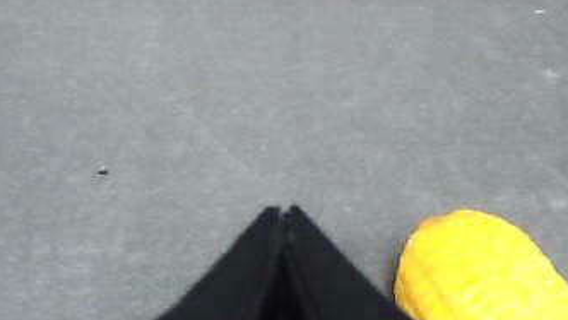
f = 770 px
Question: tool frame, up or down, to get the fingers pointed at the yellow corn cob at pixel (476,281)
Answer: Move the gripper down.

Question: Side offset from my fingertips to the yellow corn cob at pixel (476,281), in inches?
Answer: Around 2.0 in to the right.

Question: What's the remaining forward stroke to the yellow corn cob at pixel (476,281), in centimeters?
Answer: Something like 7.1 cm.

